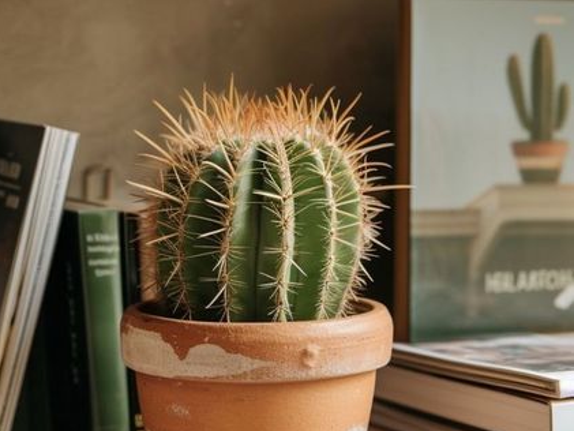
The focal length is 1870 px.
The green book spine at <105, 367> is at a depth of 107.9 centimeters.
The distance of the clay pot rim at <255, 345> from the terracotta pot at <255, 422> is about 4.2 centimeters.
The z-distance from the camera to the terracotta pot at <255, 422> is 96.1 centimeters.
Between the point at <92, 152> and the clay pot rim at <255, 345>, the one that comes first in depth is the clay pot rim at <255, 345>.
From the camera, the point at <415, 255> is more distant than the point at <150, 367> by 18.3 centimeters.
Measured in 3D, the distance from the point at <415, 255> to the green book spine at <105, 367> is 21.1 centimeters.
